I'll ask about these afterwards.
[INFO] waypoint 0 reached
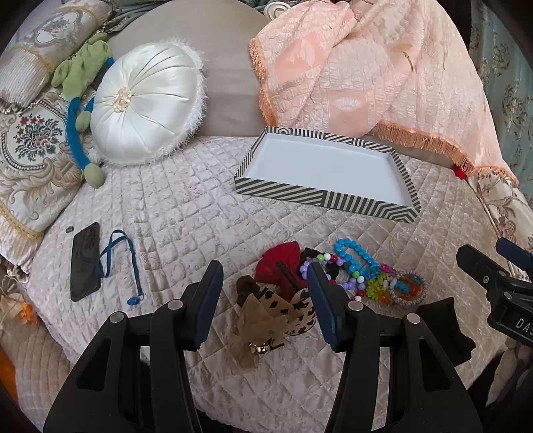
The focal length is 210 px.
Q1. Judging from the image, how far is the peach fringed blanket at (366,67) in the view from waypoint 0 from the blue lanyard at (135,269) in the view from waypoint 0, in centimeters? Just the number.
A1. 64.4

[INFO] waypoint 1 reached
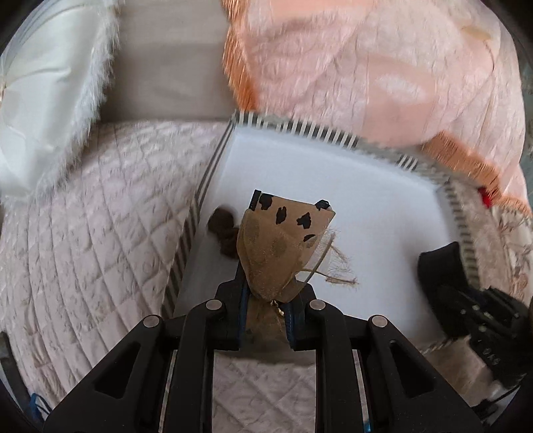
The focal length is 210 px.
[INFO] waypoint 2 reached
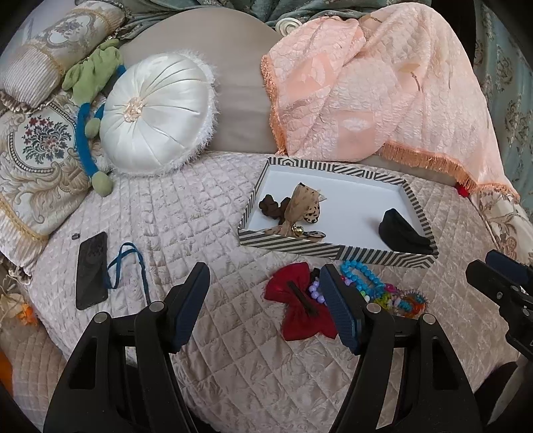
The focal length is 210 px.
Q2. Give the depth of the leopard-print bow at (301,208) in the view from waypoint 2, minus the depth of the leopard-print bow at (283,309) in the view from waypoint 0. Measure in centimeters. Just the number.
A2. 15.3

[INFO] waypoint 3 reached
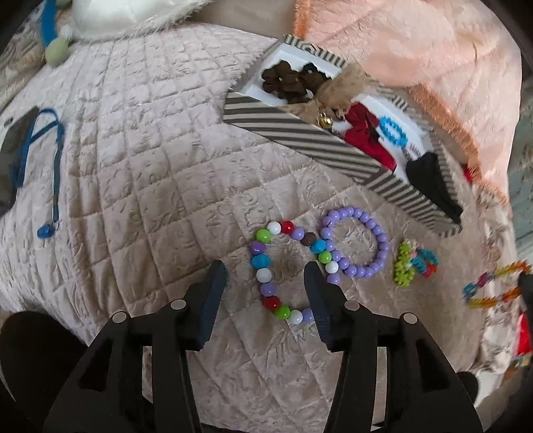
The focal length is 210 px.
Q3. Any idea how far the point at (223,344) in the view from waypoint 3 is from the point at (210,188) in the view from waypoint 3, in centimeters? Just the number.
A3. 10.6

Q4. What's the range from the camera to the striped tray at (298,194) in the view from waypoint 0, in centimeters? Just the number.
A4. 32.3

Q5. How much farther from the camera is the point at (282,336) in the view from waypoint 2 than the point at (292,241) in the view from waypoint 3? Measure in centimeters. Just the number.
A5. 6.4

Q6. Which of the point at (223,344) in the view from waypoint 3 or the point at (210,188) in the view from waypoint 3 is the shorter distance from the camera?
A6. point at (223,344) in the view from waypoint 3

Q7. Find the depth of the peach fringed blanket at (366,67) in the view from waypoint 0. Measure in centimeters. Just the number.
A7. 36.4

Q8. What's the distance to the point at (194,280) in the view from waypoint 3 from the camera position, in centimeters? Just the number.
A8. 11.7

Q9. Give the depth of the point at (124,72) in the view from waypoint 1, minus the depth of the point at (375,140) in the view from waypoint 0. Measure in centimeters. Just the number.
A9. -27.1

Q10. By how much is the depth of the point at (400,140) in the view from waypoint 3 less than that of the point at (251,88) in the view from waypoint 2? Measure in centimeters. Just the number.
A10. 23.4

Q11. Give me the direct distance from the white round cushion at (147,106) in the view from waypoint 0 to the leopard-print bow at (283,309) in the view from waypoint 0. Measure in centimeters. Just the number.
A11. 51.0

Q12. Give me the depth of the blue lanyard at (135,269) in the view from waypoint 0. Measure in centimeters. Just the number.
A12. 24.3

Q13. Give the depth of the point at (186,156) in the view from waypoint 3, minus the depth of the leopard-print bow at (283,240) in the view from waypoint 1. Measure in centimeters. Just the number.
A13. 6.3

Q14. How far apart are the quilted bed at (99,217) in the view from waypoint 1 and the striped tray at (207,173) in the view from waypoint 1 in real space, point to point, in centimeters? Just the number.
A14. 13.2

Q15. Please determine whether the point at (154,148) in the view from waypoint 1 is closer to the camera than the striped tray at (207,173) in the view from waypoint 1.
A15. Nope.

